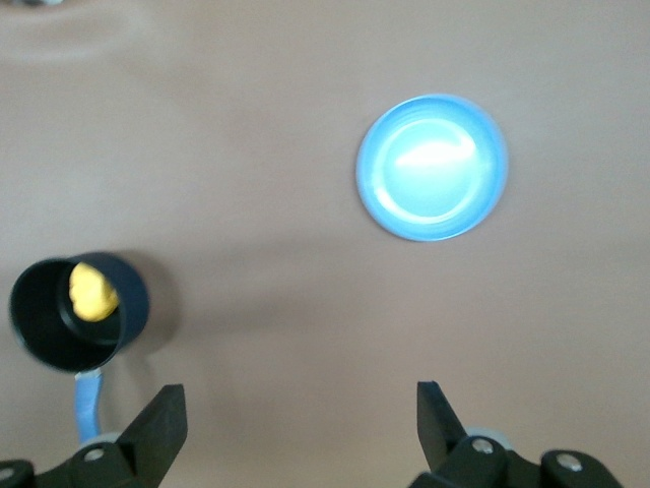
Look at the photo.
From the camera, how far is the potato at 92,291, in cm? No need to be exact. 58 cm
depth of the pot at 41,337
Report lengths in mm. 593 mm
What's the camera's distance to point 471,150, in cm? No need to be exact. 54 cm
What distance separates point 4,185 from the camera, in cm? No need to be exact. 62 cm
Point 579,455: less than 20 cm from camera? yes
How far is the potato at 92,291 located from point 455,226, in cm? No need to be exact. 54 cm
